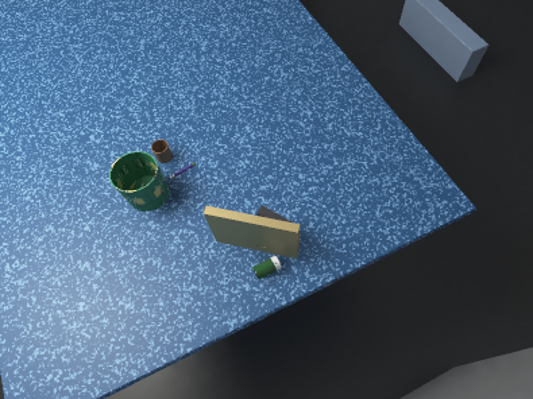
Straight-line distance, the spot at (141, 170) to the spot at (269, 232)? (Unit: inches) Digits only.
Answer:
16.8
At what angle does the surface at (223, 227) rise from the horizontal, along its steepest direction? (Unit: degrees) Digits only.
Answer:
90
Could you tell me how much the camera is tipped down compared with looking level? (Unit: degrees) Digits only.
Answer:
60
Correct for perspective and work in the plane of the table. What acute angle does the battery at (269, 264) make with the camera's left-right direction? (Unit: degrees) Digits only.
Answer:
27
